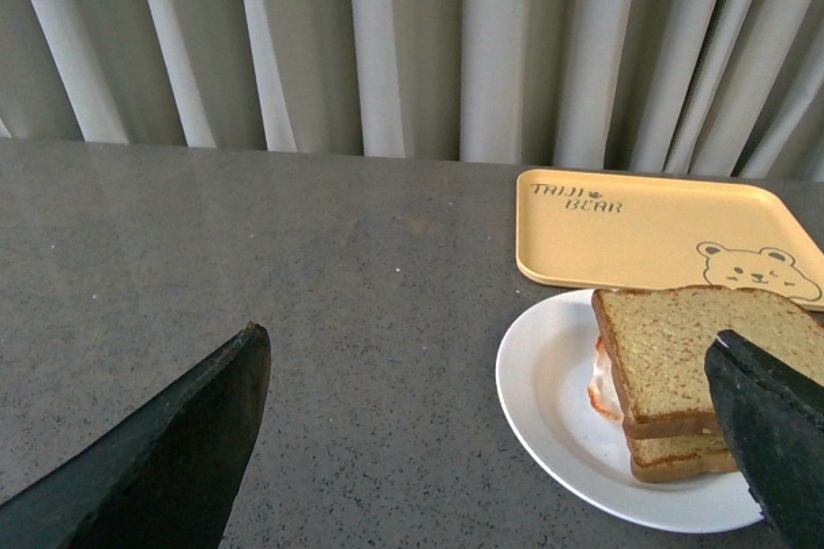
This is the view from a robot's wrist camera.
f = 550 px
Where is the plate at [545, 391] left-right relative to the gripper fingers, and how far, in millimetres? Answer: Right: 70 millimetres.
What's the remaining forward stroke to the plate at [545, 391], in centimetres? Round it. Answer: 20 centimetres.
